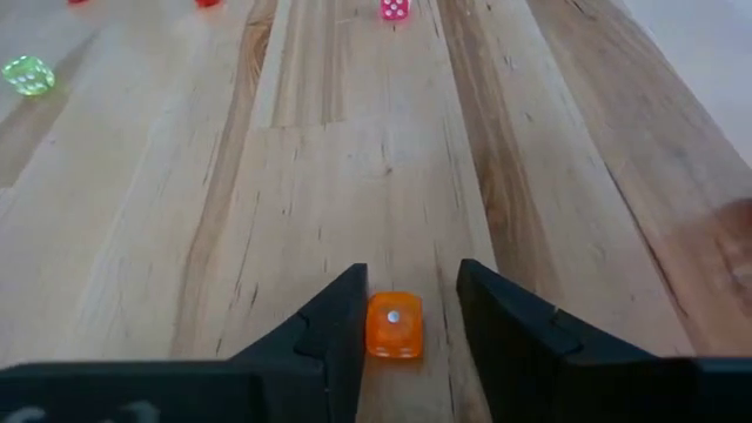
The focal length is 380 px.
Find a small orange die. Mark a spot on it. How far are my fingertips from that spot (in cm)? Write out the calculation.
Where the fingertips would meet: pixel (420, 275), depth ≈ 10.9 cm
Small orange die: pixel (394, 326), depth ≈ 9.6 cm
Ahead = object depth − fingertip depth = 9.6 − 10.9 = -1.3 cm
Right of the fingertips ≈ -0.8 cm
Down from the fingertips ≈ 1.1 cm
Distance = √(ahead² + right² + down²) = √((-1.3)² + (-0.8)² + 1.1²) = 1.9 cm
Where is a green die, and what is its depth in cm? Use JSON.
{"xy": [28, 74], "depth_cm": 18.7}
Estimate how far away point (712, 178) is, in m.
0.129
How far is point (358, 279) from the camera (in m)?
0.094
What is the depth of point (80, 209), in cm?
14.7
